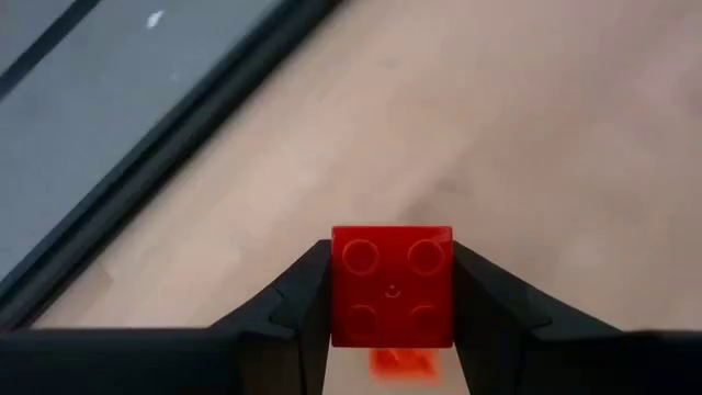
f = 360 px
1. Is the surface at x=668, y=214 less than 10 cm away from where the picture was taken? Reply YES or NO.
NO
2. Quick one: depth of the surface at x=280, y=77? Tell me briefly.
Maybe 20.9 cm.
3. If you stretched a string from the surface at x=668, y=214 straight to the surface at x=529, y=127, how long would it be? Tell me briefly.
Roughly 8.4 cm in a straight line.
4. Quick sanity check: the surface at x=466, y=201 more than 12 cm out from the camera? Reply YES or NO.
YES
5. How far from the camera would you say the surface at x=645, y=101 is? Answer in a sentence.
I'd say 19.2 cm.
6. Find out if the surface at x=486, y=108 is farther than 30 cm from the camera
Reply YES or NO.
NO
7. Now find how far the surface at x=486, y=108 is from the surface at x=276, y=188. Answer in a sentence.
They're about 12.6 cm apart.
